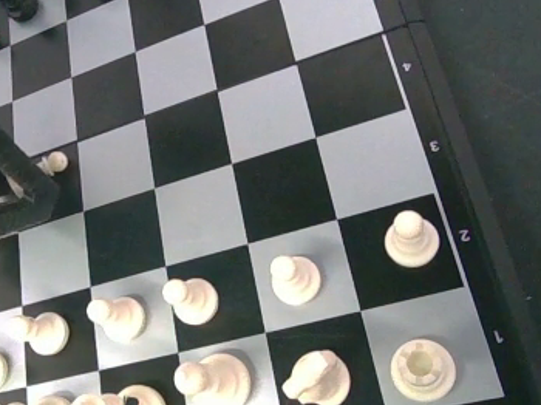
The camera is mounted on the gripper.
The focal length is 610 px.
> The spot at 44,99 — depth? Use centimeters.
Roughly 25.9 cm.
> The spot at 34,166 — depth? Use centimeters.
Roughly 21.1 cm.
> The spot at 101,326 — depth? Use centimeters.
Roughly 21.5 cm.
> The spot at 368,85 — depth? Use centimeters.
Roughly 22.0 cm.
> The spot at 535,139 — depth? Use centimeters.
Roughly 21.4 cm.
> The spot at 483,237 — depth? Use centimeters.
Roughly 19.2 cm.
